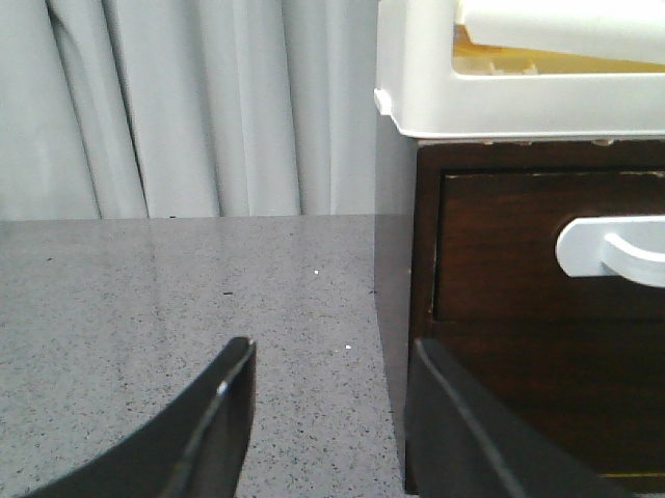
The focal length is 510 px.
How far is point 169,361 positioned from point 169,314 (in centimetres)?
8.2

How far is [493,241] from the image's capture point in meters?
0.247

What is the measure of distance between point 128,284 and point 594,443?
48.0cm

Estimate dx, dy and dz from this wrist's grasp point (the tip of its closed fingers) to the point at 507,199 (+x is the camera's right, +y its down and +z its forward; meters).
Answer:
(0.082, -0.046, 0.124)

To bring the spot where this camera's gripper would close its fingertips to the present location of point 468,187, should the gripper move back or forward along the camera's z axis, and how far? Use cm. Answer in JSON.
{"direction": "forward", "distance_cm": 12.3}

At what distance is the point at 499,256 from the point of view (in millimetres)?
250

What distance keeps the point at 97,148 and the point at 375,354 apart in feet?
1.793

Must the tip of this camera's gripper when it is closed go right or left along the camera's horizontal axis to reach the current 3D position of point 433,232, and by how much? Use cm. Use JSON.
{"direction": "right", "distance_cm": 4.9}

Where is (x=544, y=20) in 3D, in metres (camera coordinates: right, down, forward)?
(0.095, -0.093, 0.231)

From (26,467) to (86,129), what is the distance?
0.535 m

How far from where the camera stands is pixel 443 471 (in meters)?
0.088

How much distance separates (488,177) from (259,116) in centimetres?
55.7

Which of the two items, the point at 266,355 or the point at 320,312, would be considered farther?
the point at 320,312

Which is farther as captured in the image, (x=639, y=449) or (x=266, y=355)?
(x=266, y=355)

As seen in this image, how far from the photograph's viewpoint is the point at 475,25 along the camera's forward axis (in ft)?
0.758

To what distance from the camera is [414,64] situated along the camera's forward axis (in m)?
0.243

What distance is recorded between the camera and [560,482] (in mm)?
65

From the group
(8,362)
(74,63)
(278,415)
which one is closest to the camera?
(278,415)

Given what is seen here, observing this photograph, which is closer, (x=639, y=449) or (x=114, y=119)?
(x=639, y=449)

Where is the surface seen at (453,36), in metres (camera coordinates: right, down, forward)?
(0.055, -0.087, 0.234)

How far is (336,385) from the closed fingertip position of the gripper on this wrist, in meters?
0.299

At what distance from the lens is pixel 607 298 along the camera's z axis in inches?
10.06

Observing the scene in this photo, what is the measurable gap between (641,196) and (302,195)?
0.608 meters

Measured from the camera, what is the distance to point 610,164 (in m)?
0.238

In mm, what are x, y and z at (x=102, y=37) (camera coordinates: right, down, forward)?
(-310, -257, 695)

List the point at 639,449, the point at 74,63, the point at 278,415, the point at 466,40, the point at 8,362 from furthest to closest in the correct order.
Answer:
the point at 74,63
the point at 8,362
the point at 278,415
the point at 639,449
the point at 466,40

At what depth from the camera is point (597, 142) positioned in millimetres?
233
